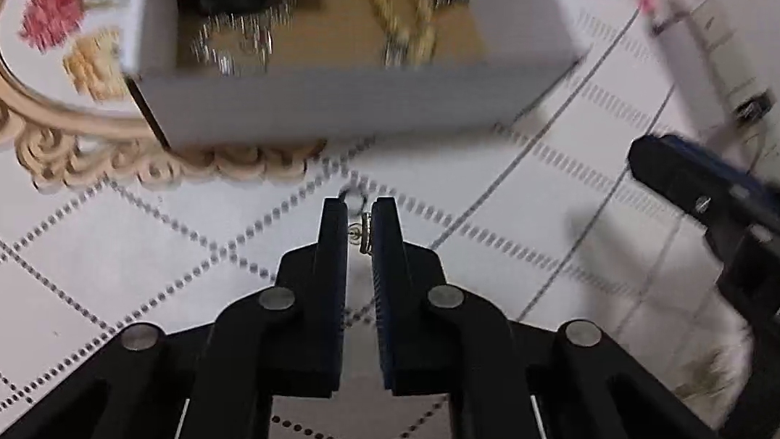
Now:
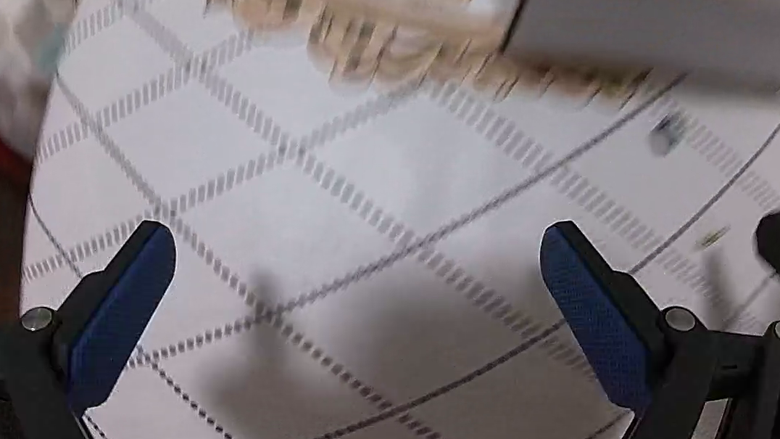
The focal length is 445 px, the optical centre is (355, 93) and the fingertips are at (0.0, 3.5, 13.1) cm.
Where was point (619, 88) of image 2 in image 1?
[289, 166]
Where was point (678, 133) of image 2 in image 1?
[360, 201]
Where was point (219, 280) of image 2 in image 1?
out of view
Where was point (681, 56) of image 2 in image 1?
[358, 125]
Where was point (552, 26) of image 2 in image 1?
[189, 124]
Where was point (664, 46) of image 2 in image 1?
[334, 120]
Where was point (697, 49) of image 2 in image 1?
[376, 116]
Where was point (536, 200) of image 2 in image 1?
[220, 277]
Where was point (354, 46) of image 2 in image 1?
[46, 156]
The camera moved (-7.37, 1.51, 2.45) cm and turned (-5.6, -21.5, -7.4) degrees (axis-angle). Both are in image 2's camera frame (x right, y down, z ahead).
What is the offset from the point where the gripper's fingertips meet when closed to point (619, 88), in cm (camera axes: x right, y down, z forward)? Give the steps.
Same point in image 1: (289, 166)
Lens distortion: too large to triangulate
Depth ~ 17.6 cm
Right of the camera ~ 11.9 cm
Down from the camera ~ -0.3 cm
From the fingertips = (right, down, depth) - fingertips = (11.9, -0.3, 17.6) - (0.0, 3.5, 13.1) = (11.9, -3.8, 4.5) cm
Between the fingers? no
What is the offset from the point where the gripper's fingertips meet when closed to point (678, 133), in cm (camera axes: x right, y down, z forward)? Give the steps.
Same point in image 1: (360, 201)
Lens distortion: too large to triangulate
Depth ~ 16.5 cm
Right of the camera ~ 14.9 cm
Down from the camera ~ 1.8 cm
From the fingertips = (right, down, depth) - fingertips = (14.9, 1.8, 16.5) - (0.0, 3.5, 13.1) = (14.9, -1.7, 3.4) cm
Between the fingers? no
